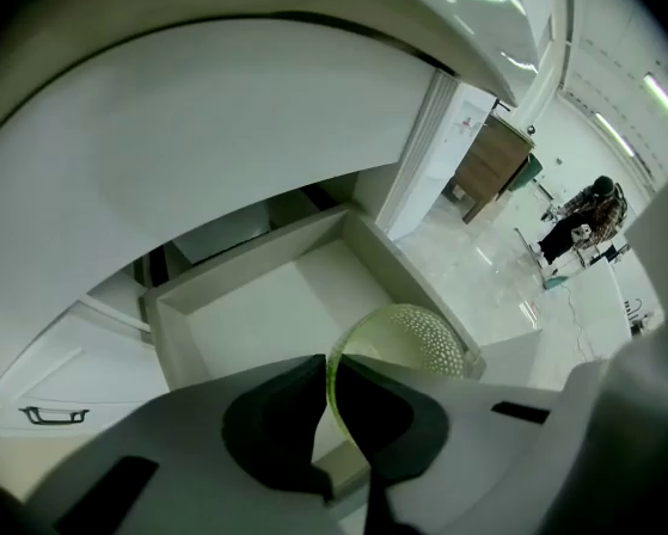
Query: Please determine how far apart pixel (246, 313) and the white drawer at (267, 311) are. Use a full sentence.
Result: The estimated distance from the white drawer at (267, 311) to pixel (246, 313) is 2.4 centimetres.
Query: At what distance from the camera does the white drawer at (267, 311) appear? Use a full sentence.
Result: From the lens, the white drawer at (267, 311) is about 20.2 centimetres away.
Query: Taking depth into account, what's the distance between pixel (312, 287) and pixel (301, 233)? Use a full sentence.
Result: The direct distance between pixel (312, 287) and pixel (301, 233) works out to 6.9 centimetres.
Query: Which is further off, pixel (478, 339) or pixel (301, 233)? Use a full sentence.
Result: Given pixel (478, 339) and pixel (301, 233), the farther one from the lens is pixel (478, 339).
